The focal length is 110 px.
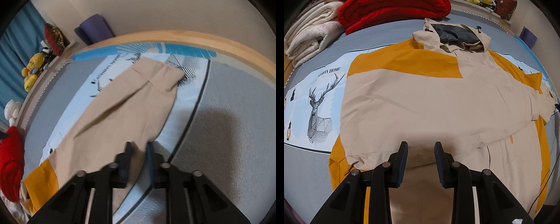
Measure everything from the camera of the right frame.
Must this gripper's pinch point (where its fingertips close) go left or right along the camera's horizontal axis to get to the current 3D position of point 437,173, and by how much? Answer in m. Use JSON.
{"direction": "right", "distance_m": 0.025}

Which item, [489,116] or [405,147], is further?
[489,116]

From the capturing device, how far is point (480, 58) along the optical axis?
9.48 inches

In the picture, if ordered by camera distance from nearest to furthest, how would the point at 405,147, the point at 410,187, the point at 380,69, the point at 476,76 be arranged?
1. the point at 405,147
2. the point at 410,187
3. the point at 380,69
4. the point at 476,76

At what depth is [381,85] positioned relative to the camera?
0.584 feet

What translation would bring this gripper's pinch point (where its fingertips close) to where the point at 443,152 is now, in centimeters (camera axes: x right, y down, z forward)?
(2.1, 0.0, -3.4)

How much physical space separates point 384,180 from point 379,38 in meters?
0.433

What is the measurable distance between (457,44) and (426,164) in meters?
0.314

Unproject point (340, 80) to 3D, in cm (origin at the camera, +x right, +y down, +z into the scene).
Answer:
(-22.3, -10.1, 21.6)

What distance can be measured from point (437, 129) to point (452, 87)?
91mm

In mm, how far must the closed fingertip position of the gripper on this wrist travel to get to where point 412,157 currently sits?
32

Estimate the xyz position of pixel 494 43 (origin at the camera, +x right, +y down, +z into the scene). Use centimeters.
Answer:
(36.8, -37.1, 34.3)

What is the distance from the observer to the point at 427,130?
0.167m

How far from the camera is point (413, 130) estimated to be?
0.163 metres

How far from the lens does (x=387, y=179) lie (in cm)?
6.5

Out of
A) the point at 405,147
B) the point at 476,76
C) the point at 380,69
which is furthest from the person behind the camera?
the point at 476,76

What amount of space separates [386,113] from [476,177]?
0.153m

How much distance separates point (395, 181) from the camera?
65 mm

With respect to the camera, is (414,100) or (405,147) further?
(414,100)

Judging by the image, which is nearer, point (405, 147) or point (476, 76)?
point (405, 147)

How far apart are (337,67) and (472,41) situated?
0.430 m

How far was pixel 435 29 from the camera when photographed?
0.267 meters

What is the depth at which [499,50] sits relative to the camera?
31.9cm

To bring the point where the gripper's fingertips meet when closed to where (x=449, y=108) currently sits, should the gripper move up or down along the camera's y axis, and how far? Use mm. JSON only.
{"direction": "up", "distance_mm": 49}

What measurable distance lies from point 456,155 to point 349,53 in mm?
442

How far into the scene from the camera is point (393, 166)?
77mm

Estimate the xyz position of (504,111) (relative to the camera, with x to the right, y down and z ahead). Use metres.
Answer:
(0.192, -0.012, 0.193)
